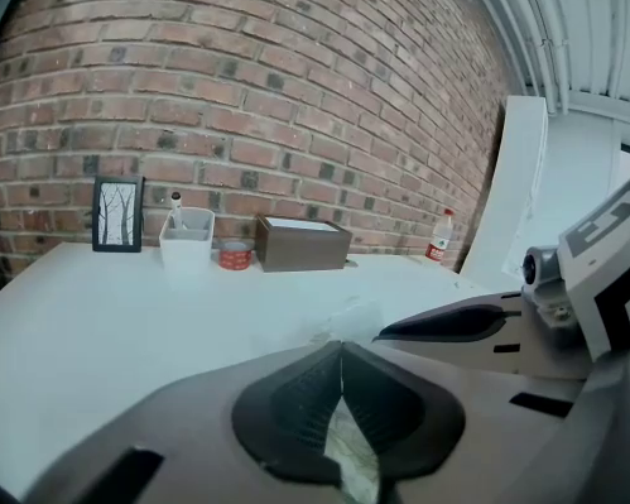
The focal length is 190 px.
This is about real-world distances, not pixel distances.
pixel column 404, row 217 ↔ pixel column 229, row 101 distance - 66.2 centimetres
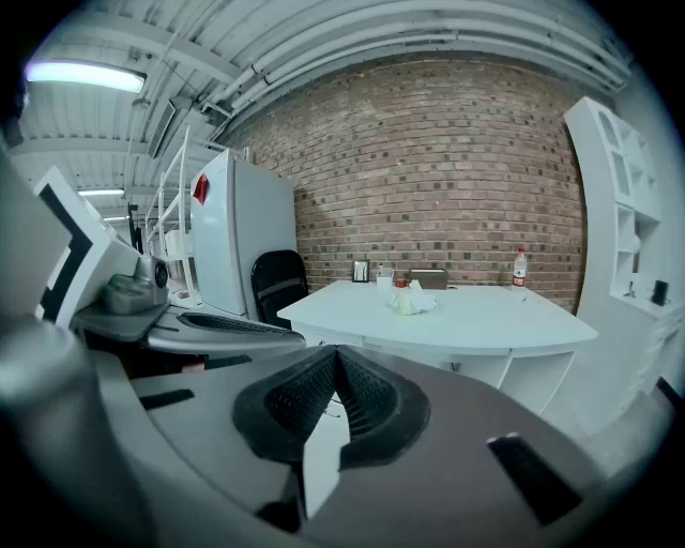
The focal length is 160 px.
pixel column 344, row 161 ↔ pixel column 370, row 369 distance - 118.5 centimetres
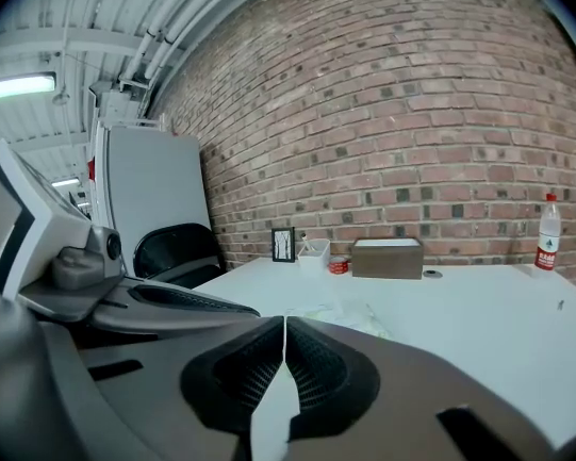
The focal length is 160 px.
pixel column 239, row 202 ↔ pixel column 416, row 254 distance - 78.3 centimetres
